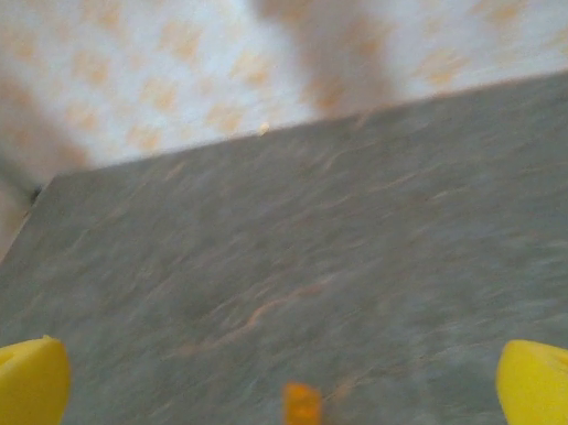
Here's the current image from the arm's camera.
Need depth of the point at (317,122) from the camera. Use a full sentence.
In this image, the depth of the point at (317,122) is roughly 57.8 centimetres.

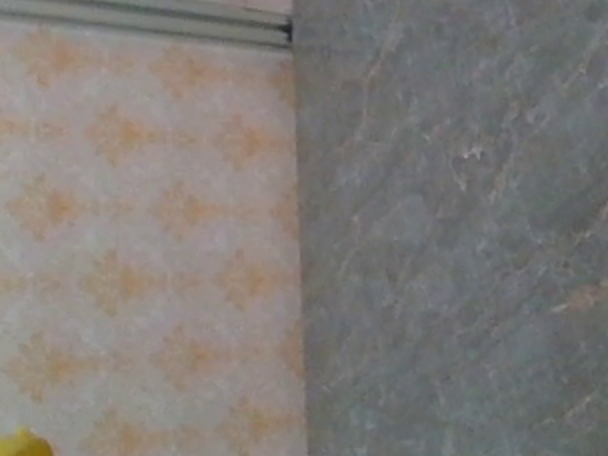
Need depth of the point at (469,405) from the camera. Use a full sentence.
In this image, the depth of the point at (469,405) is roughly 48.4 centimetres.

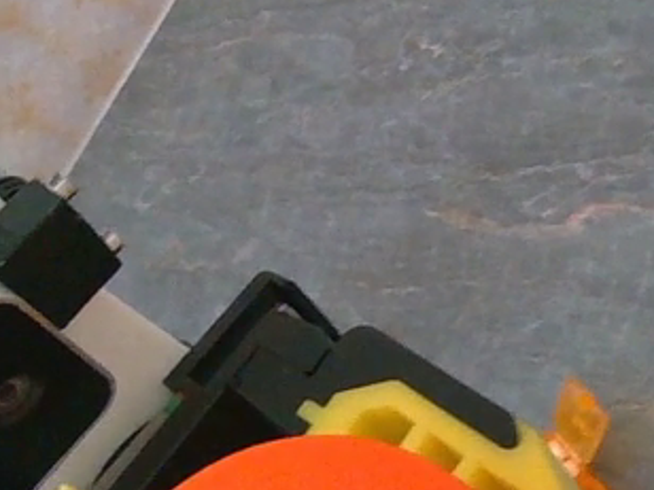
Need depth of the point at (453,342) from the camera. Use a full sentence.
In this image, the depth of the point at (453,342) is roughly 47.4 centimetres.

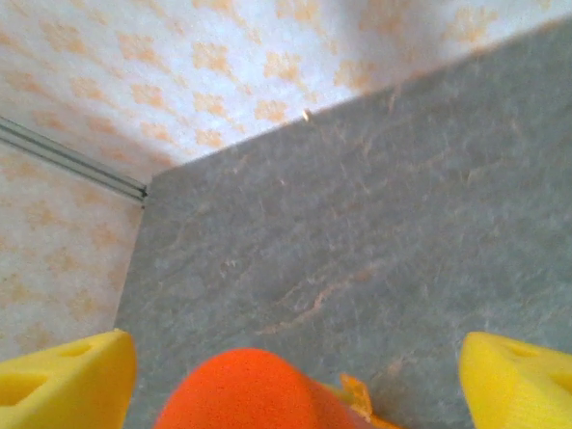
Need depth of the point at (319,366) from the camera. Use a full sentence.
In this image, the depth of the point at (319,366) is roughly 41.1 centimetres.

